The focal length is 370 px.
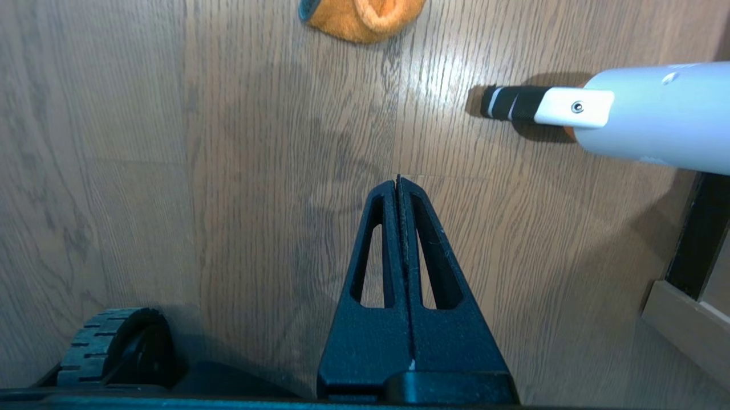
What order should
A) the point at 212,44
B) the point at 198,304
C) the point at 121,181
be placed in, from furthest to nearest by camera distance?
the point at 198,304
the point at 121,181
the point at 212,44

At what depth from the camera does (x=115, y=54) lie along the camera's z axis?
0.42 metres

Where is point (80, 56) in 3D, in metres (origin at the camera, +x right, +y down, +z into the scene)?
(-0.324, -0.171, 0.417)

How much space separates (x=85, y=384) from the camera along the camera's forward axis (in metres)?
0.38

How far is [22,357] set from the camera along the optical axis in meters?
0.54

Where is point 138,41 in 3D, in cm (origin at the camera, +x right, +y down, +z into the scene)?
(-25.4, -18.5, 41.2)

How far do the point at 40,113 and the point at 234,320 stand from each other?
351 millimetres

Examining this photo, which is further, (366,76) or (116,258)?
(116,258)

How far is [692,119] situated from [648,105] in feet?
0.10

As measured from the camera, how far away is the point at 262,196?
46.2 centimetres

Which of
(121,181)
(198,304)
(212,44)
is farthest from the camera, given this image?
(198,304)

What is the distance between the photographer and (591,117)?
29.7cm

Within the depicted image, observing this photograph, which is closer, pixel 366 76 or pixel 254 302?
pixel 366 76

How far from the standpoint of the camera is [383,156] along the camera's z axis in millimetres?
445

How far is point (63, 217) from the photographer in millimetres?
476

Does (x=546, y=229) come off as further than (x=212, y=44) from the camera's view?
Yes

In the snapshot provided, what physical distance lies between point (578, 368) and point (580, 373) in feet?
0.04

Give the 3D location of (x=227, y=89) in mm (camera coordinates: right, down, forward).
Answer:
(-157, -135, 426)

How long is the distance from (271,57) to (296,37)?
0.120 feet

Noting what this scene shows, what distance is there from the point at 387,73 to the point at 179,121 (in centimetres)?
25.3

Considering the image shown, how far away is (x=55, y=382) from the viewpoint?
0.46 m

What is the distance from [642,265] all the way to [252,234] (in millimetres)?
529

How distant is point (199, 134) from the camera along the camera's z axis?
44.1cm
